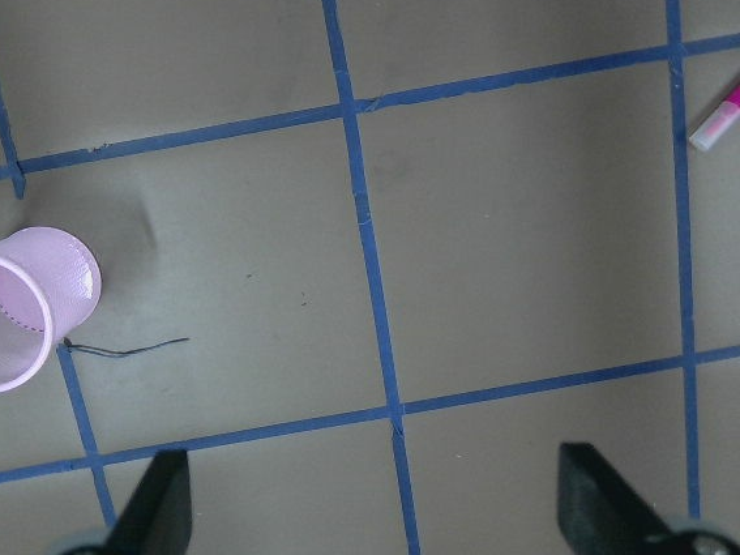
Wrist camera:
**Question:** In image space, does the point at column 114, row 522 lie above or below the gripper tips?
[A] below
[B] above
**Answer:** A

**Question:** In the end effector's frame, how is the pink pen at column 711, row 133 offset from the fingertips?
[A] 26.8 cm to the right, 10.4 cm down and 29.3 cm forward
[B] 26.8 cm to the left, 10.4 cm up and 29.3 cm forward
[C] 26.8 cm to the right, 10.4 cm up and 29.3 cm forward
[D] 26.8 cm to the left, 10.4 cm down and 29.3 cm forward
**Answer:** C

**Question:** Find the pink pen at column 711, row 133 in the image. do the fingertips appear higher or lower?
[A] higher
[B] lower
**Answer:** B

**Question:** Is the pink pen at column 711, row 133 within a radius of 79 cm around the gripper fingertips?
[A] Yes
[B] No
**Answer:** A

